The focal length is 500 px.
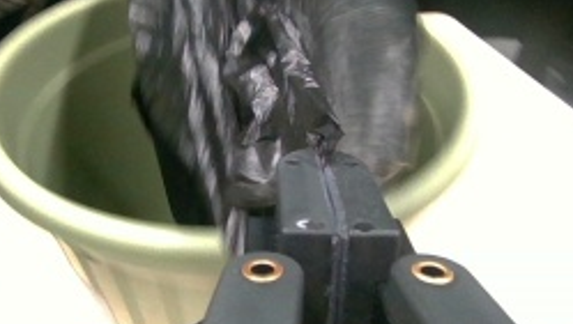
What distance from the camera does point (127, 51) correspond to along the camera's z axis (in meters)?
0.294

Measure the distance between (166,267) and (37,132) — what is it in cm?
13.4

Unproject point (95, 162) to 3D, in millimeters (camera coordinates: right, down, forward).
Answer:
(-114, 0, 294)

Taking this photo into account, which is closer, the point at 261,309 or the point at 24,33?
the point at 261,309

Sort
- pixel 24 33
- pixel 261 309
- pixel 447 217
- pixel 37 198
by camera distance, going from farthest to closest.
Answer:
pixel 447 217
pixel 24 33
pixel 37 198
pixel 261 309

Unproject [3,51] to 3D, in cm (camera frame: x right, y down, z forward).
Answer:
(-12.9, -5.0, 22.1)

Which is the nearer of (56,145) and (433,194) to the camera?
(433,194)

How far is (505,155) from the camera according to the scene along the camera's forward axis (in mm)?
493

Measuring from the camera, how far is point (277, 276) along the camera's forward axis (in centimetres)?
6.9

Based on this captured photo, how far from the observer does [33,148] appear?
233 mm

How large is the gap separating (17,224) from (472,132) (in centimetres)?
35.6

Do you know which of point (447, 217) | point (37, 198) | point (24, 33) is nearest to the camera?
point (37, 198)

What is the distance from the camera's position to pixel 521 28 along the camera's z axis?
176.8 centimetres

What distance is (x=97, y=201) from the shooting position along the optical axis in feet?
0.966

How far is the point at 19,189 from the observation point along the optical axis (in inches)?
6.18

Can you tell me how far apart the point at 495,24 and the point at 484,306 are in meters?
1.866

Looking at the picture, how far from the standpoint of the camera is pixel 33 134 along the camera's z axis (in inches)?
9.22

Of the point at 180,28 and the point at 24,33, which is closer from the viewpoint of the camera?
the point at 180,28

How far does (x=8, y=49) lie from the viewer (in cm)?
22.2

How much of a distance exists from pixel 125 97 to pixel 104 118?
19 millimetres

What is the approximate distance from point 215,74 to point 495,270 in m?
0.314

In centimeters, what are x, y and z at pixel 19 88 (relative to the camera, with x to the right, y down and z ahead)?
(-12.3, -3.4, 22.4)

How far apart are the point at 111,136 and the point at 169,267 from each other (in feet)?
0.576
